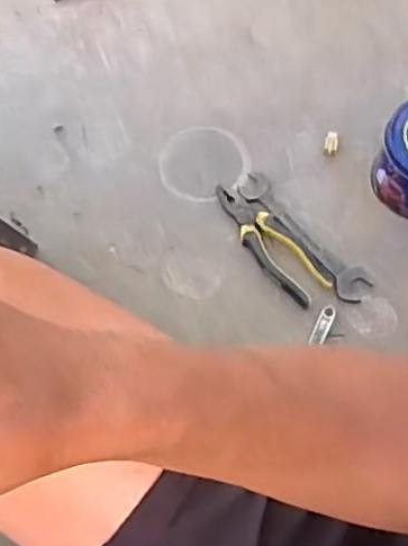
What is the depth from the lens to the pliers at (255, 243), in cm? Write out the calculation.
Opposite edges: (215, 192), (311, 300)
Physical span across the view ~ 18.5 cm
Span in pixels = sqrt((311 - 215)**2 + (300 - 192)**2) = 144 px
Focal length ~ 650 px
Depth = focal length * physical span / span in pixels = 650 * 18.5 / 144 = 83.5 cm
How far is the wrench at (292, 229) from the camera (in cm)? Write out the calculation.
Opposite edges: (246, 177), (364, 295)
Physical span across the view ~ 21.4 cm
Span in pixels = sqrt((364 - 246)**2 + (295 - 177)**2) = 167 px
Depth = focal length * physical span / span in pixels = 650 * 21.4 / 167 = 83.3 cm
